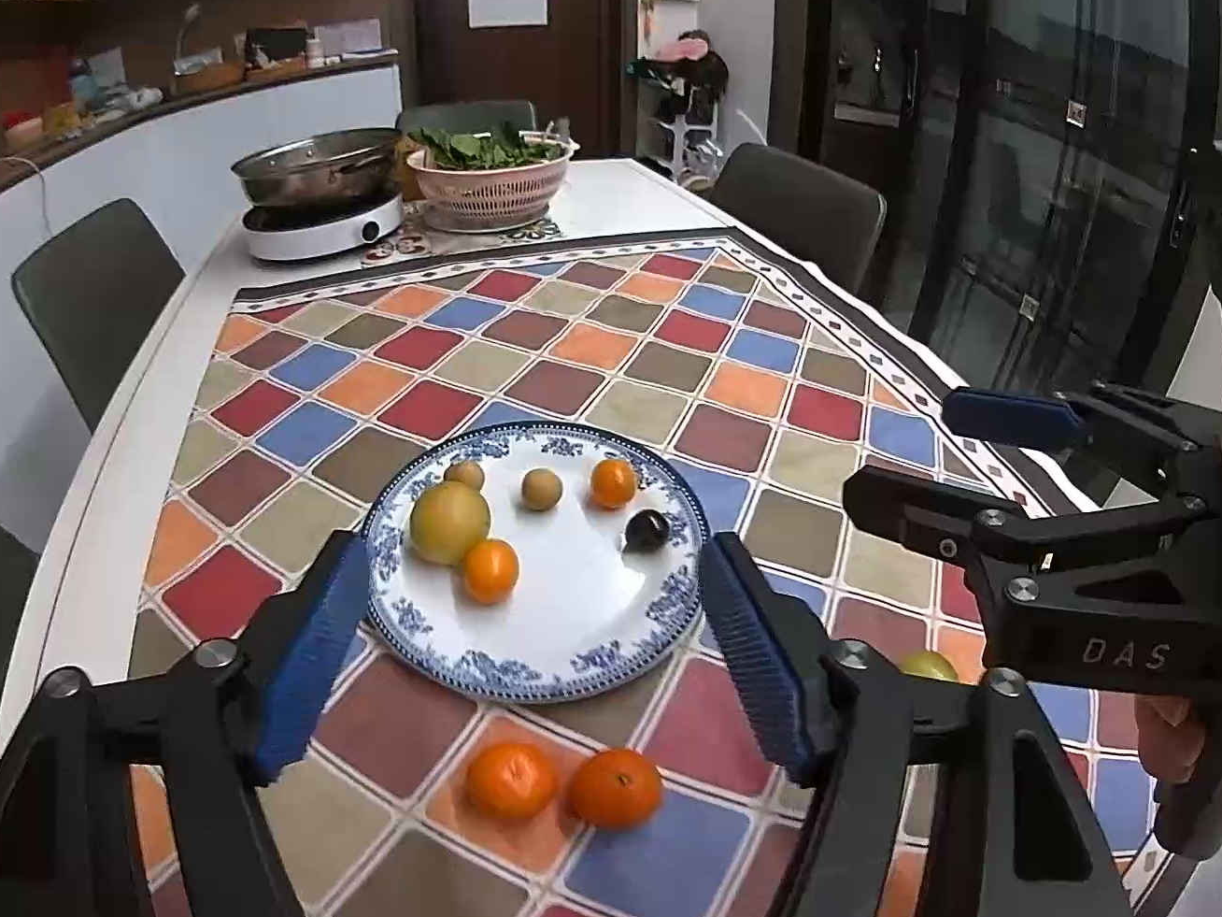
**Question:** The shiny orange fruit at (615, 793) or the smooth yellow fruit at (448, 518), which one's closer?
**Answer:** shiny orange fruit

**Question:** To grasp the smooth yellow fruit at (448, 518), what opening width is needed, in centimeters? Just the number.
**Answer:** 5.0

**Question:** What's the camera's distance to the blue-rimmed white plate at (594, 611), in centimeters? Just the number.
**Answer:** 31.1

